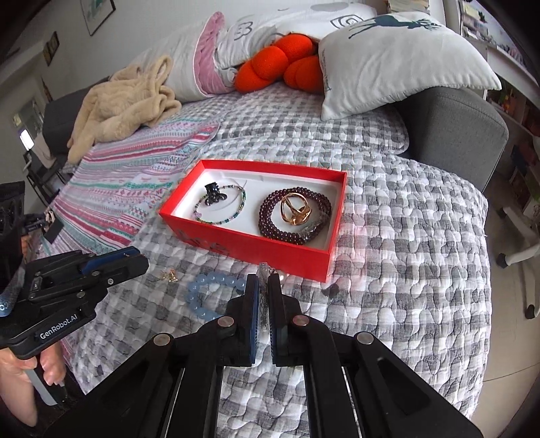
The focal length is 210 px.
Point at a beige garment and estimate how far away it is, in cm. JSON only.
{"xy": [134, 99], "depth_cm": 66.6}
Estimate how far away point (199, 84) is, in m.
0.67
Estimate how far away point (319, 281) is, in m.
0.18
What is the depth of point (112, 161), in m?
0.66
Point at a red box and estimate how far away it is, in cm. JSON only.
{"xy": [302, 260], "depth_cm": 16.3}
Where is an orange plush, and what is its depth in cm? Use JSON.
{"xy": [289, 58], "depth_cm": 50.9}
